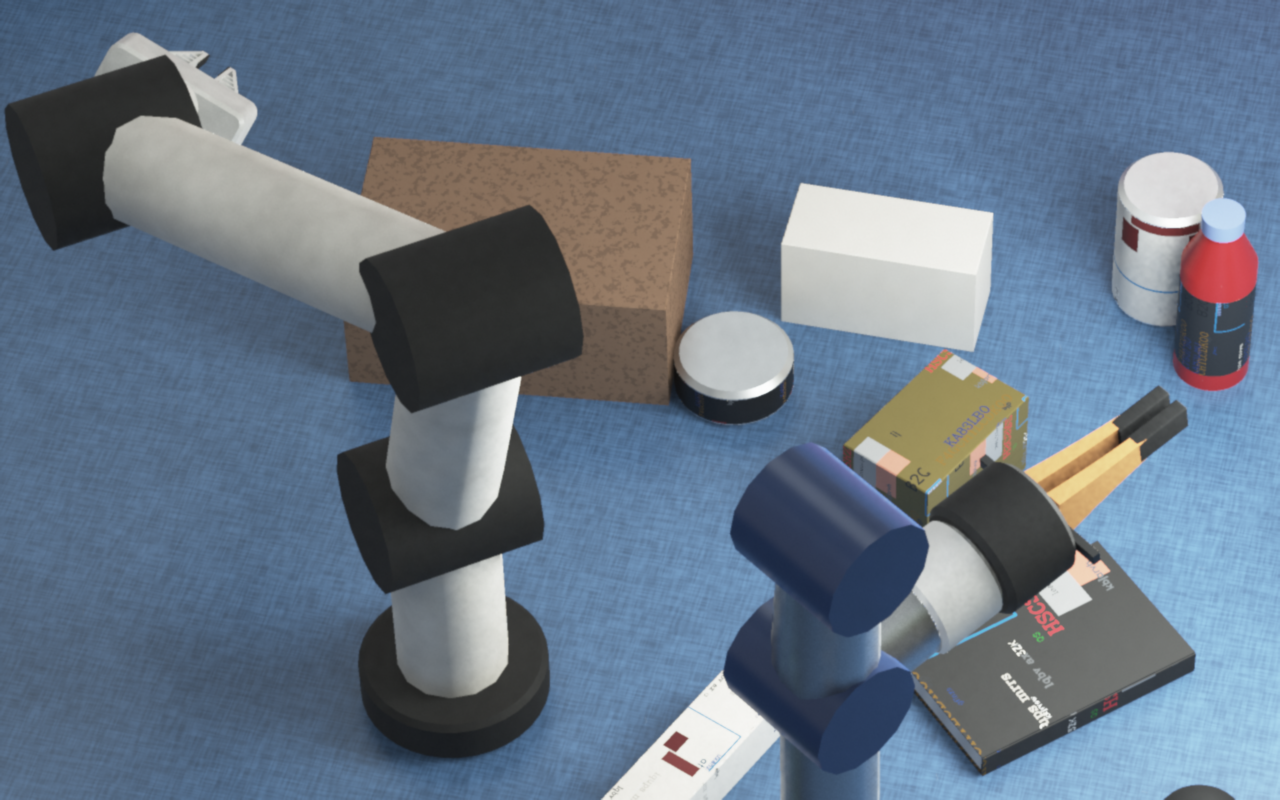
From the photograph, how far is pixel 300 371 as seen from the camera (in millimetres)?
3617

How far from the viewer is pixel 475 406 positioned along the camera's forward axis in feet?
10.053

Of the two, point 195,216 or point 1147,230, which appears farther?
point 1147,230

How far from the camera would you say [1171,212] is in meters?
3.548

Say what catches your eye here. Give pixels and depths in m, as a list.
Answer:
- book (1052,665): 3.393 m
- box (886,267): 3.570 m

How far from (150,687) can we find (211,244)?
42.8cm

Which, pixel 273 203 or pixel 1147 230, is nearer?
pixel 273 203

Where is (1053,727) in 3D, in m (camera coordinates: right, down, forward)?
(0.275, 0.218, 3.362)

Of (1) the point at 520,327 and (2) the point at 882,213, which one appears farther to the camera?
(2) the point at 882,213

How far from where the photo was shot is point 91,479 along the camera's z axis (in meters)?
3.552

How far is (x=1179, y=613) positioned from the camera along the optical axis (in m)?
3.445

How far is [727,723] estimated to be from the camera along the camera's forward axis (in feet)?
10.966

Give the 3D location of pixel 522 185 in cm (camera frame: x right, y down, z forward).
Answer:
(-8.4, -15.3, 359.6)

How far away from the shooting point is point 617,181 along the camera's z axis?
3597 mm

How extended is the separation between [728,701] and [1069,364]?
416 millimetres

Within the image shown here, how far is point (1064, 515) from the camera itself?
3021 mm

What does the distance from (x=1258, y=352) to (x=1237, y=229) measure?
15.3 cm

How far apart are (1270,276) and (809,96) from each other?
38.2 centimetres
